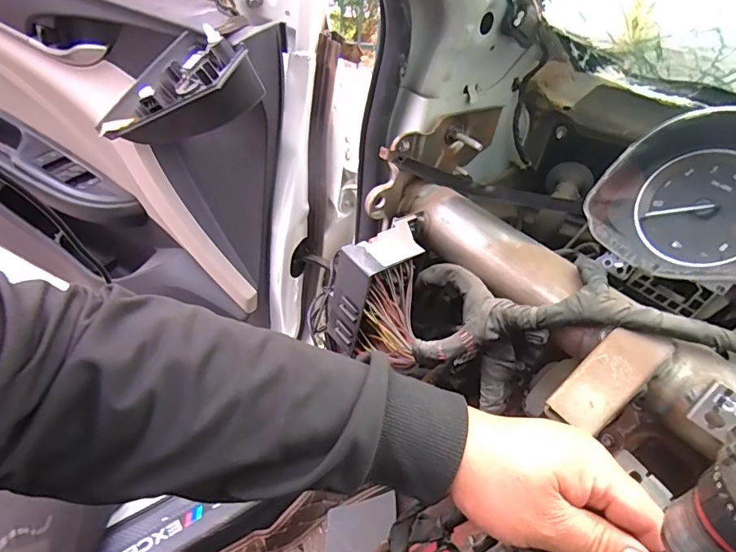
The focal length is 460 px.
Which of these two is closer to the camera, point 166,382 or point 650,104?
point 166,382

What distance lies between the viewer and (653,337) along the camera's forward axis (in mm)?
349

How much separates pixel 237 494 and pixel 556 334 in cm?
28.5

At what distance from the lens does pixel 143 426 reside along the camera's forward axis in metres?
0.267

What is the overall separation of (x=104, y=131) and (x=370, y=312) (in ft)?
1.004

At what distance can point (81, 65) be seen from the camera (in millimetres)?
578

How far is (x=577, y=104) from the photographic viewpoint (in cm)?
52.7

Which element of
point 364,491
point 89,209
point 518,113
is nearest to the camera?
point 518,113

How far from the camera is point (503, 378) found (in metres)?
0.441

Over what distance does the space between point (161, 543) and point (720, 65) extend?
850 mm

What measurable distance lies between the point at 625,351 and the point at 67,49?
0.689 m

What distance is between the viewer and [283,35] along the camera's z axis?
47.4 centimetres

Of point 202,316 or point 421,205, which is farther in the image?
point 421,205

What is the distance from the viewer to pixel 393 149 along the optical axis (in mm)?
469

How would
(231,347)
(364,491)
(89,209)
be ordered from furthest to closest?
(364,491) > (89,209) > (231,347)

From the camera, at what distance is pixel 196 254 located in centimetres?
68.3

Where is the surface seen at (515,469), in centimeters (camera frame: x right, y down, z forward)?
(8.9, 11.6, 27.7)

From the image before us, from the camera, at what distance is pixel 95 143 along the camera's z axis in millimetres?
683

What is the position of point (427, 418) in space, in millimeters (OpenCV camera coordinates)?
(38, 91, 293)

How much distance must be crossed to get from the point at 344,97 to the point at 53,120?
0.454 m

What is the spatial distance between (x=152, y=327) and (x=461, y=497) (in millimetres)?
218

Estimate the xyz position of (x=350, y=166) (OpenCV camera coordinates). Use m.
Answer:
(-0.024, -0.150, 0.633)

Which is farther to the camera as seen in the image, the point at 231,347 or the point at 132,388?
the point at 231,347
